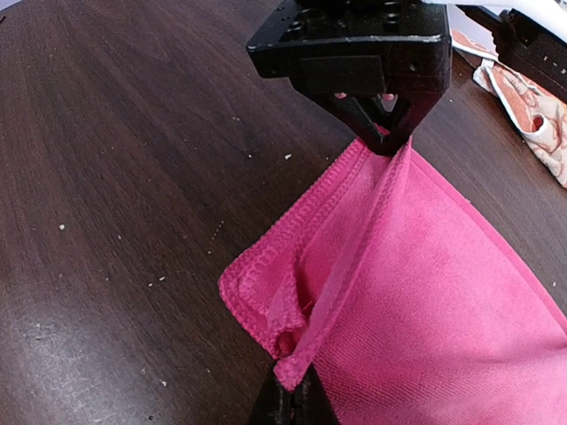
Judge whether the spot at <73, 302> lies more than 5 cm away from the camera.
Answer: Yes.
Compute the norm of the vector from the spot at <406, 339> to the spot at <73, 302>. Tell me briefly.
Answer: ~15.1 cm
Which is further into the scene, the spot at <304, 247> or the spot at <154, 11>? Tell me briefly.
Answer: Probably the spot at <154, 11>.
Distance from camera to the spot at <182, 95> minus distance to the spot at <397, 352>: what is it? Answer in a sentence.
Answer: It's 5.3 cm farther away.
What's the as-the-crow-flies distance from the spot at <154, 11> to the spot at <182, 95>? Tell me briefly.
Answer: Around 12.7 cm.
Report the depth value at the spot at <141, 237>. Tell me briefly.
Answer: Approximately 12.6 cm.
